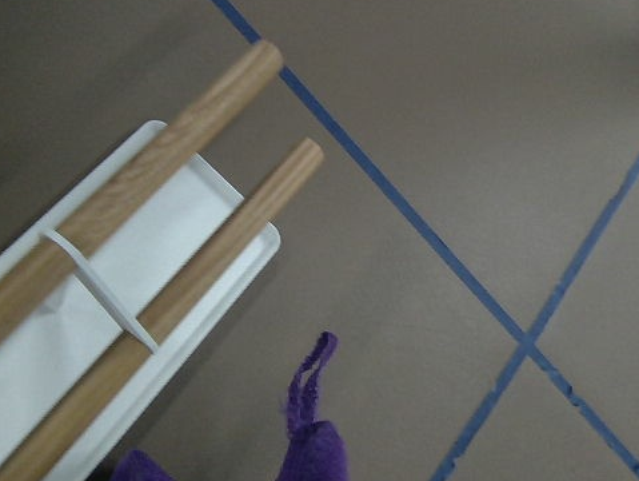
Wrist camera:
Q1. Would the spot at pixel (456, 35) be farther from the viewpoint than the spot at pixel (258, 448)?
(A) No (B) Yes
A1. B

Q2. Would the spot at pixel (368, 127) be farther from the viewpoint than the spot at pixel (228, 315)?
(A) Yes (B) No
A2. A

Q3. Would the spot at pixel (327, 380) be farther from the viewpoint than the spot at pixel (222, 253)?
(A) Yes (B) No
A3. A

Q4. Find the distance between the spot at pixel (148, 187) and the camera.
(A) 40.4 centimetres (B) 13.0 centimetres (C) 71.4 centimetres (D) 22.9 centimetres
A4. D

